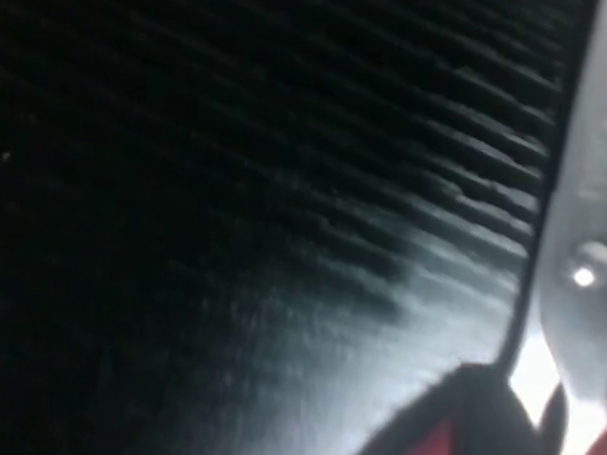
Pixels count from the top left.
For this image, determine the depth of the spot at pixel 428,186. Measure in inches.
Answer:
~6.5 inches
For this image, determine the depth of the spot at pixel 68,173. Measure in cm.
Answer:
~15.8 centimeters
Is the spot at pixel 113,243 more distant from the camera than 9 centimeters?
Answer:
yes
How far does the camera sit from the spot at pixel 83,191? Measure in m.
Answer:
~0.159 meters
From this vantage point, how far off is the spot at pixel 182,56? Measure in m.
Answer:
~0.158 meters
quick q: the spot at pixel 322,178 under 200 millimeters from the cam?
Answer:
yes
